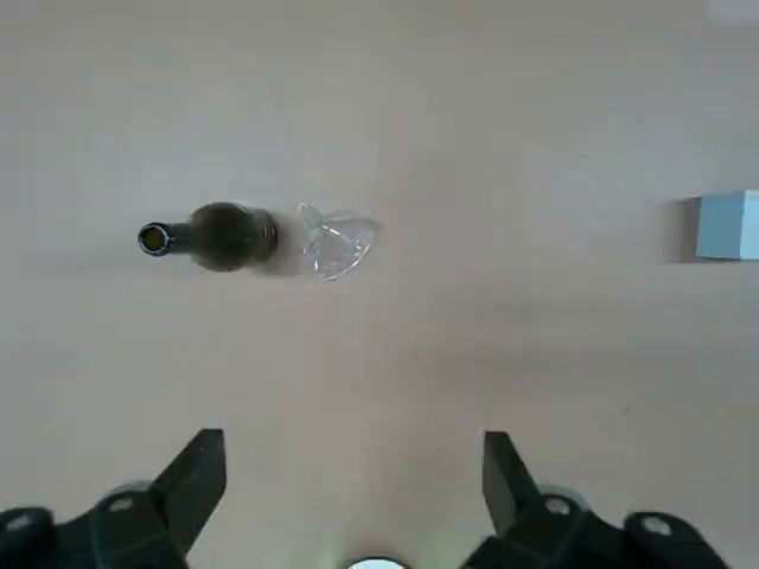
Say whether the bottle @ (228, 237) is less than 75 cm from the pincer tips. True or false?
Answer:
true
